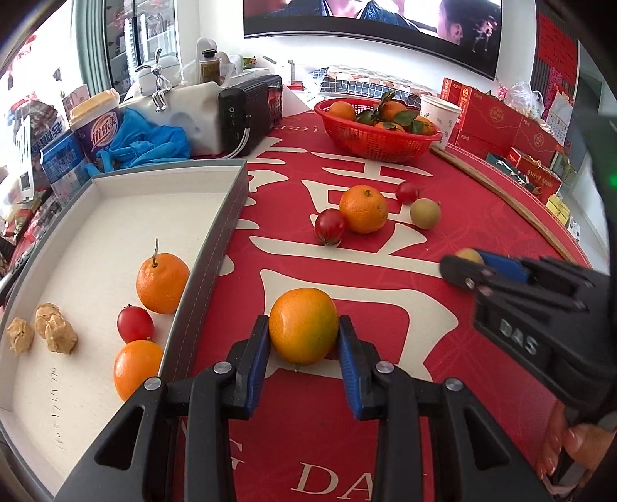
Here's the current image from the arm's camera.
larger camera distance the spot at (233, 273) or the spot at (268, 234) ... The spot at (268, 234)
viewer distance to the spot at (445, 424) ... 5.1 cm
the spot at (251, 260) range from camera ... 15.9 cm
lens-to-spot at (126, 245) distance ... 16.2 cm
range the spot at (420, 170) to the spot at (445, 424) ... 28.4 cm
